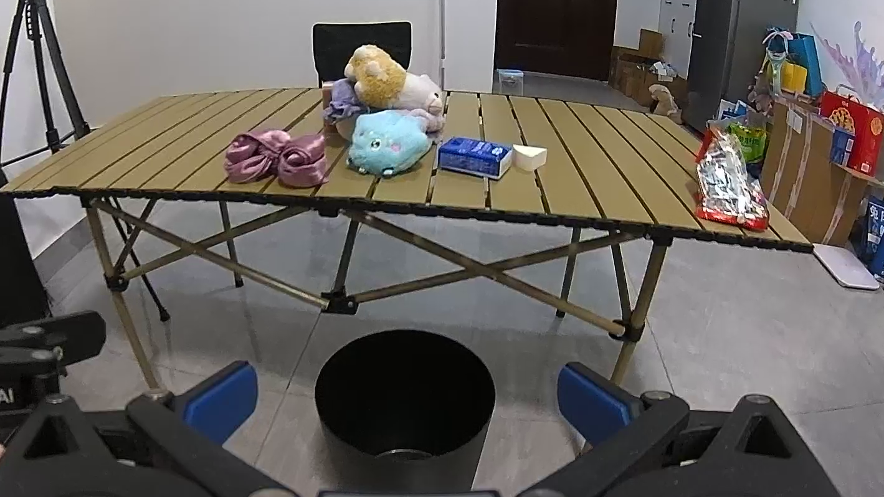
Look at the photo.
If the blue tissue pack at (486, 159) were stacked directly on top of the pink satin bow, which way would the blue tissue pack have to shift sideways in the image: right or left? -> left
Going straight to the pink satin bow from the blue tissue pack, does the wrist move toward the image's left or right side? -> left
